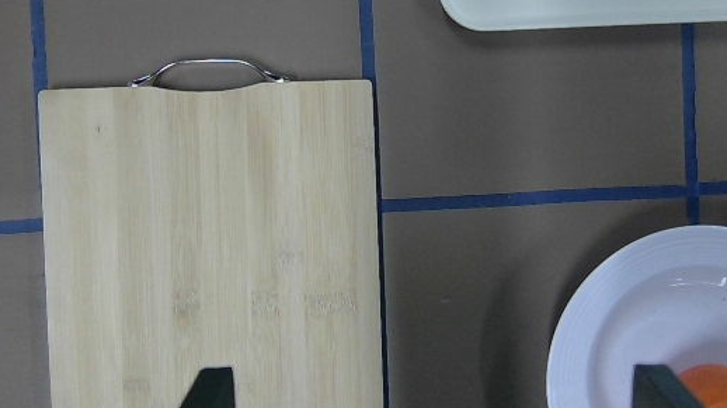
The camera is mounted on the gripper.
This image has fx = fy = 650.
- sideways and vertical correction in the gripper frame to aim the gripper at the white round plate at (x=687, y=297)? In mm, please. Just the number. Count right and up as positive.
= [215, -89]
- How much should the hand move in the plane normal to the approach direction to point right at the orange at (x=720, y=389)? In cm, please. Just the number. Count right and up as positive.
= [22, -14]
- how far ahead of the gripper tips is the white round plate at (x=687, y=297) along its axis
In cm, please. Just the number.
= 32
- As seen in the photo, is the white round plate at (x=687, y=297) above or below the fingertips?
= above
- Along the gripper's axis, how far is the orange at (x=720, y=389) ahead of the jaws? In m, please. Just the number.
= 0.27
